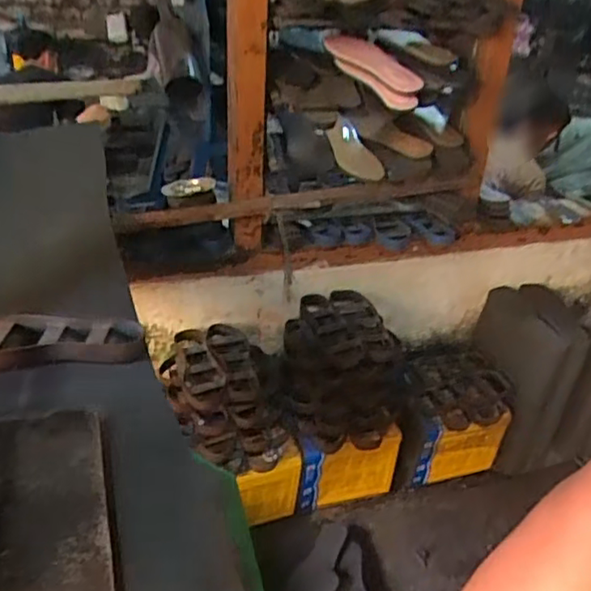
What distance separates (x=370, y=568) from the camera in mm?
1415

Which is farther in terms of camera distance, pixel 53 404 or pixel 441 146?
pixel 441 146

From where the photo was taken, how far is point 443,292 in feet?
5.370

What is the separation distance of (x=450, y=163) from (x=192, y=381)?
0.762 m

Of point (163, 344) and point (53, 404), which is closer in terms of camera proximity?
point (53, 404)

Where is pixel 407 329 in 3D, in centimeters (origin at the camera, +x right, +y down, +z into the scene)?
(30.2, 9.0, 166.7)

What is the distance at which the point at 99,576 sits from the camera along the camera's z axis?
0.485m

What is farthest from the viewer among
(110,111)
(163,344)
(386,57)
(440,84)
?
(110,111)

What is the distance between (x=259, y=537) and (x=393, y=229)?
815 mm

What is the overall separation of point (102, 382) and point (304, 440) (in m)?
0.732

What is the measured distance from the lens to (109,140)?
8.255 ft

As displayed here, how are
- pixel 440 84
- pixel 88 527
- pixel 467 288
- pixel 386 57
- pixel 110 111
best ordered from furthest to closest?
pixel 110 111
pixel 467 288
pixel 440 84
pixel 386 57
pixel 88 527

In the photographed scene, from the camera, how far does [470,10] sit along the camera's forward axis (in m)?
1.266

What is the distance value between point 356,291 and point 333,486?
0.481 m

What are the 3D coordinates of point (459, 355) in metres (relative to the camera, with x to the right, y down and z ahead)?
(0.467, 0.169, 1.763)

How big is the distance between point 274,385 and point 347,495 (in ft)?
1.328

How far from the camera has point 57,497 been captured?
529 mm

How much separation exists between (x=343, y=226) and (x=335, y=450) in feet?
1.721

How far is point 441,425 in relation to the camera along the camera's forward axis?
1531 mm

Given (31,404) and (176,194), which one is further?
(176,194)

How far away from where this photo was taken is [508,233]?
157.9 centimetres

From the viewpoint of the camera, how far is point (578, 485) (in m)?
0.406

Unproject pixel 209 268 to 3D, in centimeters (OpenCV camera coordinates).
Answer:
(-19.0, -6.0, 136.7)
